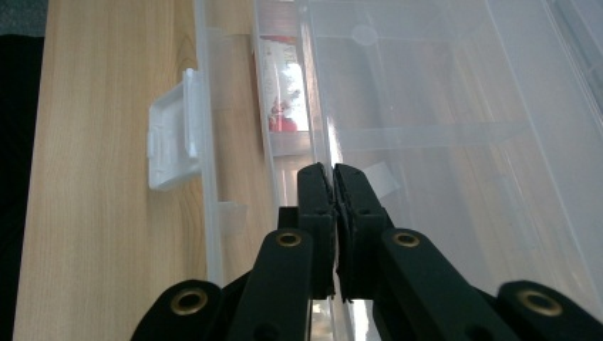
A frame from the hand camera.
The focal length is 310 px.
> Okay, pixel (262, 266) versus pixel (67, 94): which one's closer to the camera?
Closer: pixel (262, 266)
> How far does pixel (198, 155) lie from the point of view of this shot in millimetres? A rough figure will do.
Roughly 183mm from the viewpoint.
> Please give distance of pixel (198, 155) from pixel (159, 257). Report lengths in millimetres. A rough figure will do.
approx 112mm
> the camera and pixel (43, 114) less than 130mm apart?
no
